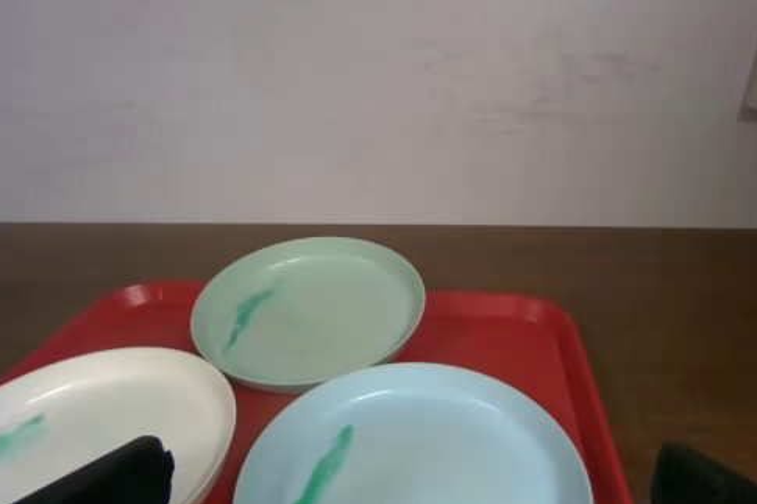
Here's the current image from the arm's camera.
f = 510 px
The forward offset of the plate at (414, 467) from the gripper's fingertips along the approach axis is 0.152 meters.
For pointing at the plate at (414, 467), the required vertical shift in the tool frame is down.
